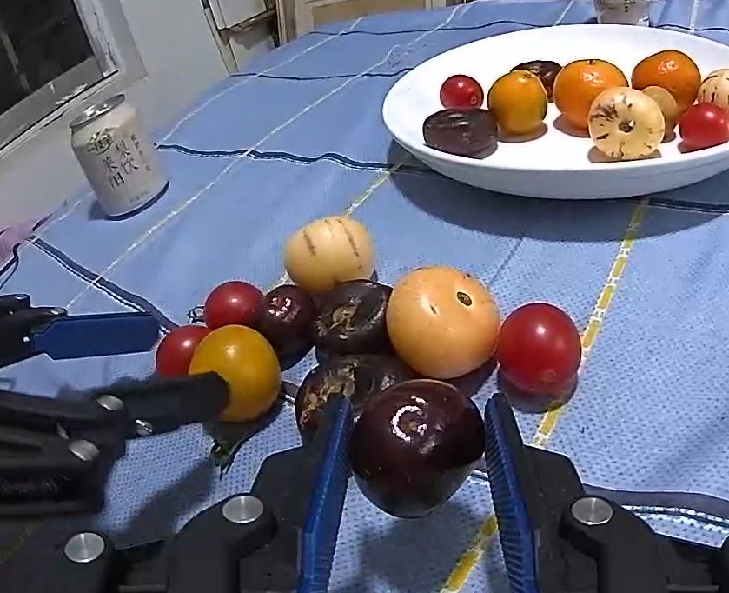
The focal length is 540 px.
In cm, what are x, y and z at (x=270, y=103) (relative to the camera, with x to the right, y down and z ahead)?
(-9.9, -19.4, 51.5)

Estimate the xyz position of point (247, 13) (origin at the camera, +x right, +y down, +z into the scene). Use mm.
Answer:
(-398, -901, 1527)

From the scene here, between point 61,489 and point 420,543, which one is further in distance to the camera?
point 420,543

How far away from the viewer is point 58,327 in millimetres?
196

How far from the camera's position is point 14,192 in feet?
3.701

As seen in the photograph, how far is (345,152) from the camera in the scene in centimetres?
37.2

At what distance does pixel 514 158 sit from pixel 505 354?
157 mm

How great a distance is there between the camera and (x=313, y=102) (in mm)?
484

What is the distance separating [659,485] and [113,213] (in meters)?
0.431

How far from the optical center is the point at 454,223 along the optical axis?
0.271 meters

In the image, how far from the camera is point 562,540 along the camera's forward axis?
7.3 cm

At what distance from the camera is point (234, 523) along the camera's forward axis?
0.078 meters

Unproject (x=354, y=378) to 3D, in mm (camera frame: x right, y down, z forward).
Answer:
(-4, 29, 185)

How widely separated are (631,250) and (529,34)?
25.8 centimetres

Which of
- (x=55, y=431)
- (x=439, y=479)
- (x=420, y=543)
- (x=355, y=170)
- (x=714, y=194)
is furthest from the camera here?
(x=355, y=170)

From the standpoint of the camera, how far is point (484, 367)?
0.196m

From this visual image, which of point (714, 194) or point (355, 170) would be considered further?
point (355, 170)

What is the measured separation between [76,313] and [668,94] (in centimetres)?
39.1

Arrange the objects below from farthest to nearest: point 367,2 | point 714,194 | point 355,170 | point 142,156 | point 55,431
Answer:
point 367,2 > point 142,156 > point 355,170 > point 714,194 > point 55,431

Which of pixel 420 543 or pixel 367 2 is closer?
pixel 420 543

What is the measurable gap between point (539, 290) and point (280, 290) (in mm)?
110

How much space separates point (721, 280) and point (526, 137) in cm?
15.7

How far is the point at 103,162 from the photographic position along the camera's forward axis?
0.384 metres
